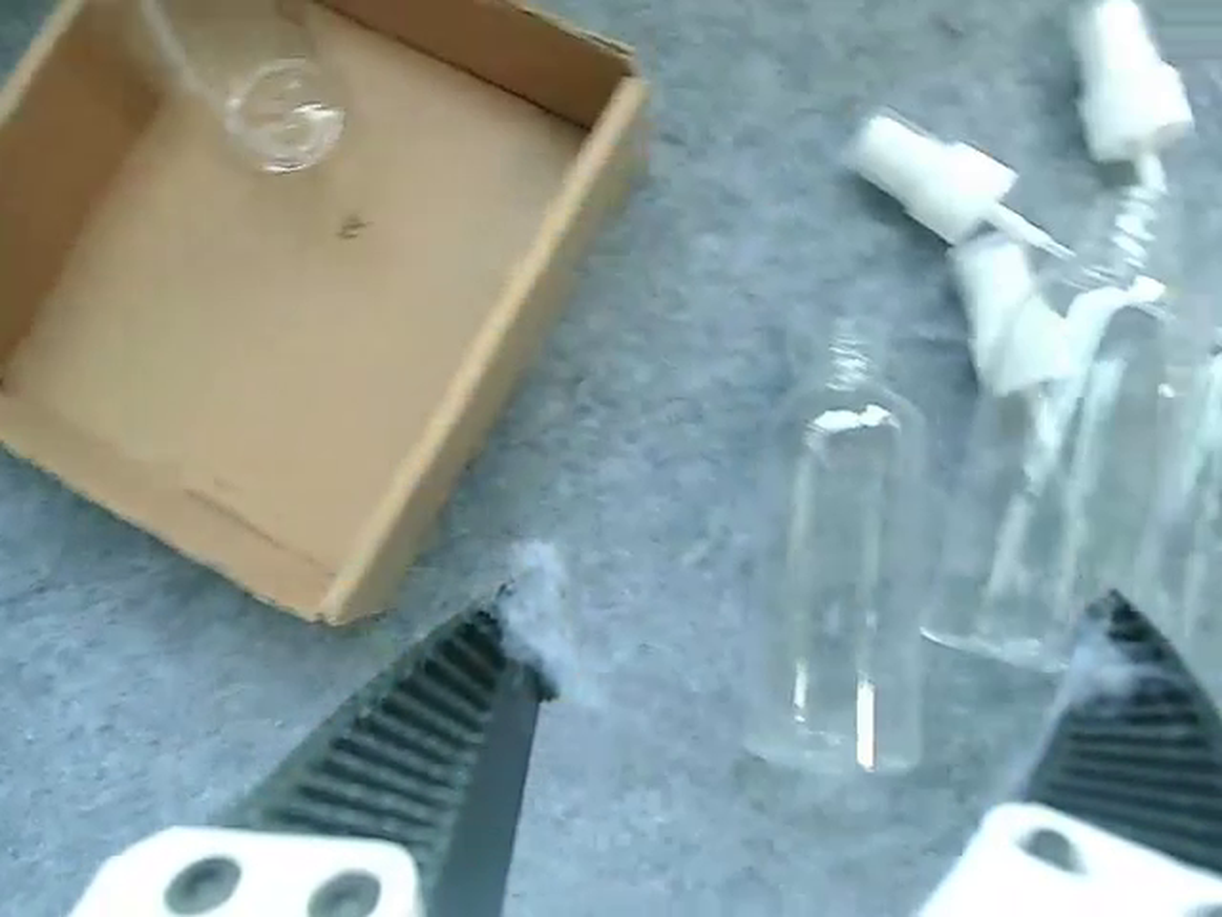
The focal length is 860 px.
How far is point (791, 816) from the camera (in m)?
0.23
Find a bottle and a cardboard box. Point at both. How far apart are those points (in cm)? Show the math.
Bottle: pixel (837, 679), depth: about 23.0 cm
Cardboard box: pixel (260, 363), depth: about 26.2 cm
Gap across the image: about 18.8 cm
Depth gap = 26.2 - 23.0 = 3.2 cm
Straight-line distance = sqrt(gap across the image^2 + depth gap^2) = sqrt(18.8^2 + 3.2^2) = 19.1 cm
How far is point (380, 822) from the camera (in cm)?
8.4
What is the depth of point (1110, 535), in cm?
22.7
